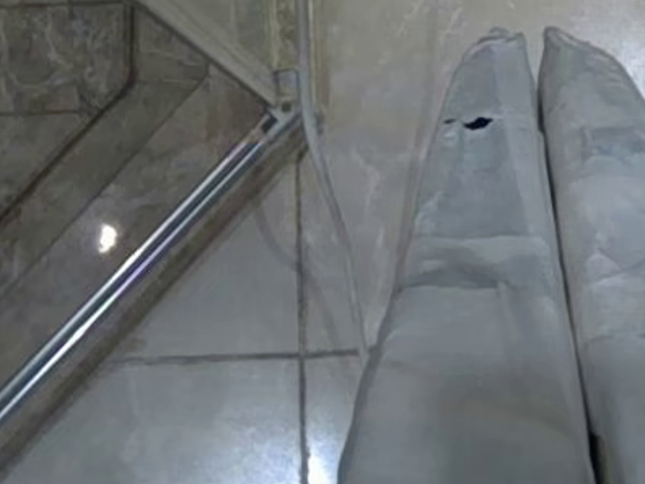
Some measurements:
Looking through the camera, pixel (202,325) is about 32 inches away.
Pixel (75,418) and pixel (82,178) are 7 inches apart.
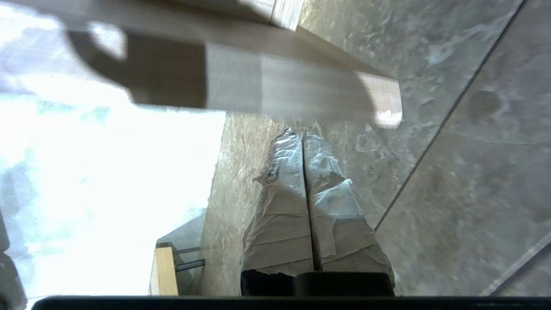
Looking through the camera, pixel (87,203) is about 25 inches away.
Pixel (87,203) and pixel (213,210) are 11 inches apart.
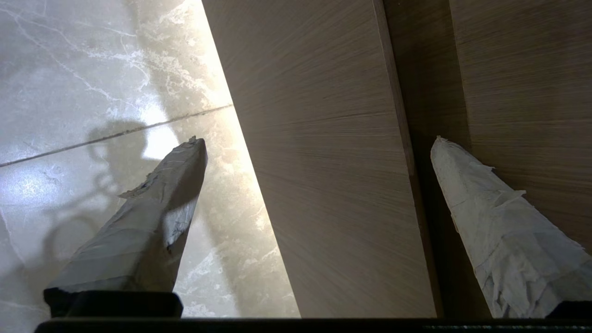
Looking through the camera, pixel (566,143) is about 3 inches away.
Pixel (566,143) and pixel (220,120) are 21 inches apart.
